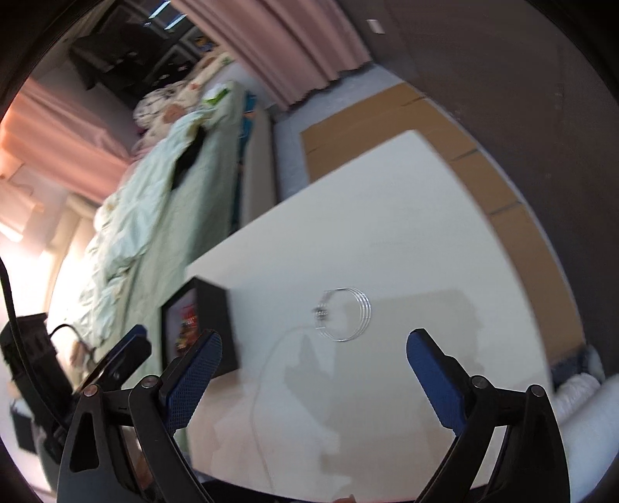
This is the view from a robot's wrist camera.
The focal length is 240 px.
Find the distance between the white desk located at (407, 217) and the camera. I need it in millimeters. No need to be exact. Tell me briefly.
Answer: Looks like 211 millimetres.
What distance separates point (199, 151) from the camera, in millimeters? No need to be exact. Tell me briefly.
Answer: I'd estimate 696 millimetres.
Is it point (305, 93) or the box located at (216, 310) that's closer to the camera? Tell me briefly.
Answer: The box located at (216, 310) is the nearer one.
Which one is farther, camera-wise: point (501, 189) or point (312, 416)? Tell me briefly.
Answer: The farther one is point (501, 189).
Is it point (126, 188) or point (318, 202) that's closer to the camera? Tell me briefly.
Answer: The closer one is point (318, 202).
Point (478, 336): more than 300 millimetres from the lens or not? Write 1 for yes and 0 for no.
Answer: 0
